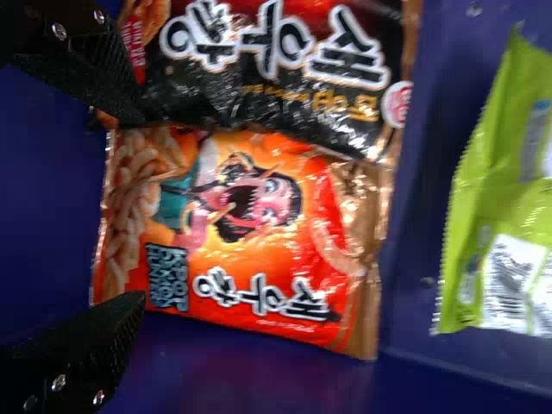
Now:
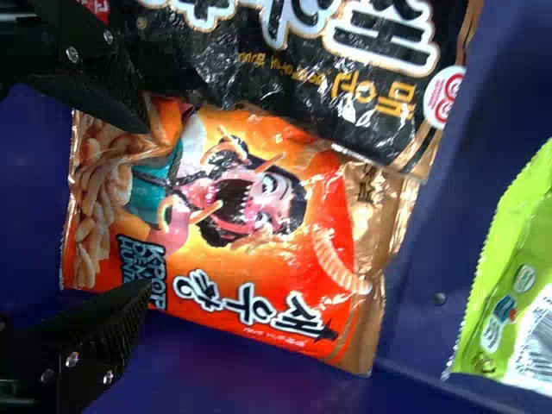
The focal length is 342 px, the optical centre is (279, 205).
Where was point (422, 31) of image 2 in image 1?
[375, 58]
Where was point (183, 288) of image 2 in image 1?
[202, 287]
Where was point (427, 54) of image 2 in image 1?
[381, 74]
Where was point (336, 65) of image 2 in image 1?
[314, 87]
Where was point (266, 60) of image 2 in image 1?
[263, 88]
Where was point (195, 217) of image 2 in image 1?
[212, 218]
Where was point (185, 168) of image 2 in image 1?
[203, 179]
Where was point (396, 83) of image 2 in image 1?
[360, 96]
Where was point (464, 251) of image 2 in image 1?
[442, 236]
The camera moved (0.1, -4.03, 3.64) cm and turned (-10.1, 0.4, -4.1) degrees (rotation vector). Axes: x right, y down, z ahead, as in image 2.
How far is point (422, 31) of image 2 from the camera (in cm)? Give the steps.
In image 1: (375, 58)
Lens distortion: small
Corrected for the turn = (375, 58) rotated by (10.1, -0.4, 4.1) degrees = (395, -11)
Disparity in y = -11 − 31 = -42 px
Pixels from centre = -11 − 205 = -216 px
Depth = (focal length × move down − pixels from centre × move ahead) ÷ disparity = (342 × (-4.03) − (-216) × 3.64) ÷ (-42) = (-1378.26 − (-786.24)) ÷ (-42) = -592.02 ÷ (-42) = 14.1 cm
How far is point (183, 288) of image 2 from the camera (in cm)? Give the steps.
In image 1: (202, 287)
Lens distortion: small
Corrected for the turn = (202, 287) rotated by (10.1, -0.4, 4.1) degrees = (198, 220)
Disparity in y = 220 − 288 = -68 px
Pixels from centre = 220 − 205 = 15 px
Depth = (focal length × move down − pixels from centre × move ahead) ÷ disparity = (342 × (-4.03) − 15 × 3.64) ÷ (-68) = (-1378.26 − 54.6) ÷ (-68) = -1432.86 ÷ (-68) = 21.1 cm
